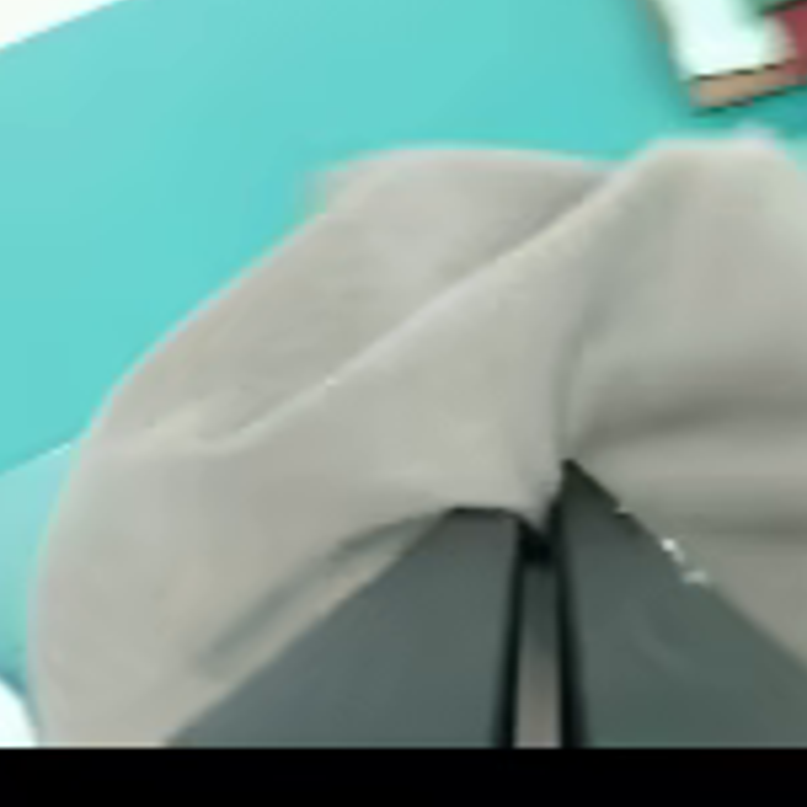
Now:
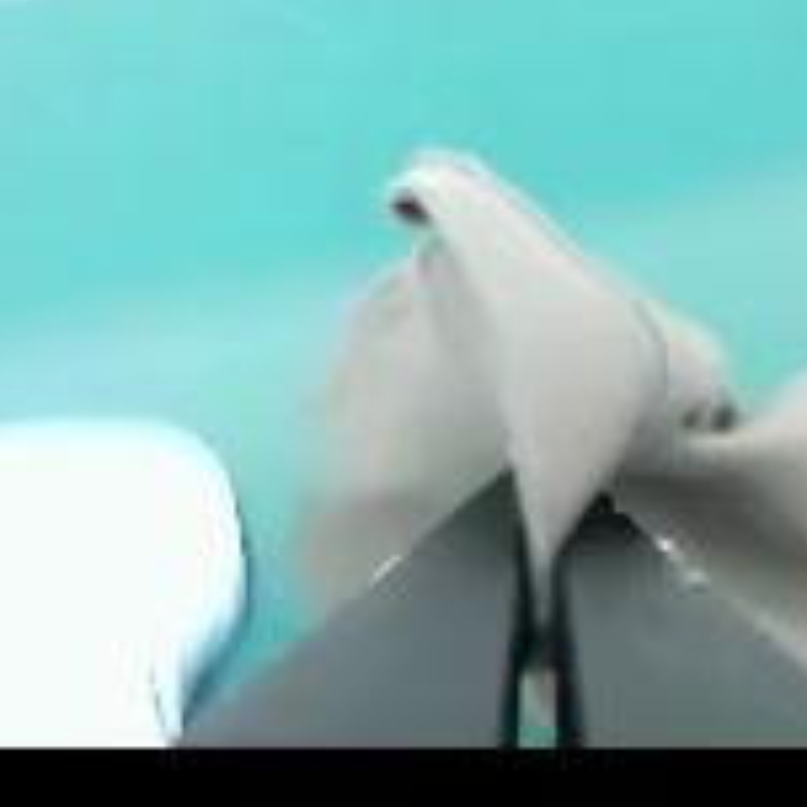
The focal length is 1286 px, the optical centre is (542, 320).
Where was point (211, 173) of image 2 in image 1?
out of view
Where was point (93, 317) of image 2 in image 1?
out of view
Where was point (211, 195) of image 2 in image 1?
out of view
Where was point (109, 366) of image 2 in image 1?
out of view
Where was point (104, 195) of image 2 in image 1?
out of view
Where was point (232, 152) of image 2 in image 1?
out of view
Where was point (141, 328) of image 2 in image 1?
out of view
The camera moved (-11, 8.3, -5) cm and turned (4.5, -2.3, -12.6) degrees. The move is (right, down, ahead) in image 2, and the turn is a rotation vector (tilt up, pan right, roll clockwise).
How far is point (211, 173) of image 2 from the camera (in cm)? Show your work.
In image 1: out of view, so can't triangulate
Depth ≈ 85.9 cm
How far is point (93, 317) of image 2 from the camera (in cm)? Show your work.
In image 1: out of view, so can't triangulate
Depth ≈ 78.3 cm
